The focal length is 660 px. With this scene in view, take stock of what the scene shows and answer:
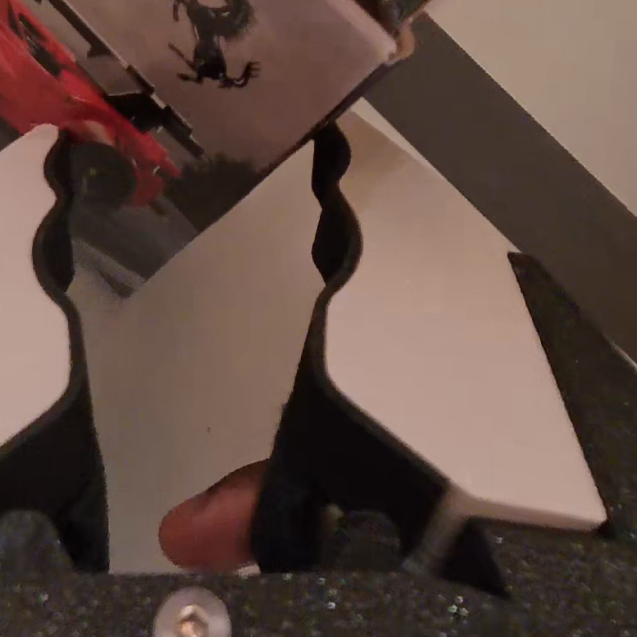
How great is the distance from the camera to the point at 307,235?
0.226 meters

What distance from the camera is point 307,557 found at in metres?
0.206

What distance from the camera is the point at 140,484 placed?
20.1cm

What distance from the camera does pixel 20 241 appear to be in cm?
8.8

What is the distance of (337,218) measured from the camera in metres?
0.101

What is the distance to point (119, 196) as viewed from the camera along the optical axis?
0.144 metres
